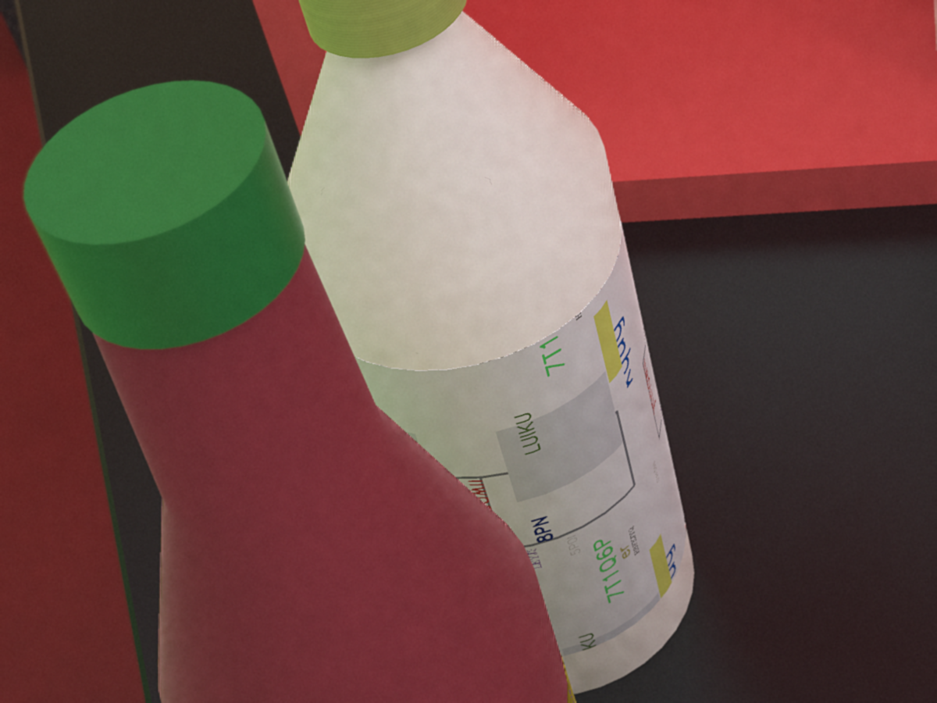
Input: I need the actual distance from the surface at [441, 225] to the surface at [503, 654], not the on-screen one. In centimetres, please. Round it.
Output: Roughly 10 cm
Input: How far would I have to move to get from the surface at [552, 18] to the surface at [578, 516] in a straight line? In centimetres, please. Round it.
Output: Roughly 25 cm
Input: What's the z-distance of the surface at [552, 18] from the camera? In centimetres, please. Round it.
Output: Roughly 61 cm
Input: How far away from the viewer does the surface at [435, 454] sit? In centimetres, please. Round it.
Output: Roughly 39 cm
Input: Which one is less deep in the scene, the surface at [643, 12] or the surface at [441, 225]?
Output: The surface at [441, 225]
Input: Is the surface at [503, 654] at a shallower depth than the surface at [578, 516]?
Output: Yep
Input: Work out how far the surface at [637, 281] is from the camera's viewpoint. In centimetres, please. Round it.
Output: Roughly 53 cm
